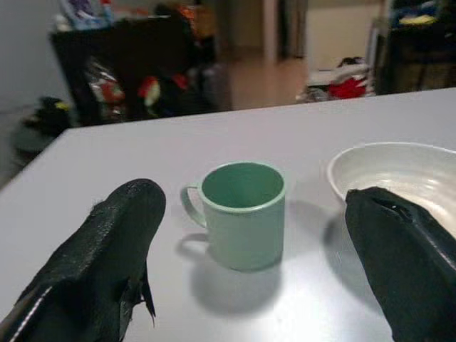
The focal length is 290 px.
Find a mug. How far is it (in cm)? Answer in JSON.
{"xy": [242, 213], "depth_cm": 24.2}
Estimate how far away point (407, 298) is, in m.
0.070
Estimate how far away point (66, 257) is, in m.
0.061
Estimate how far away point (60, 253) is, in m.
0.063
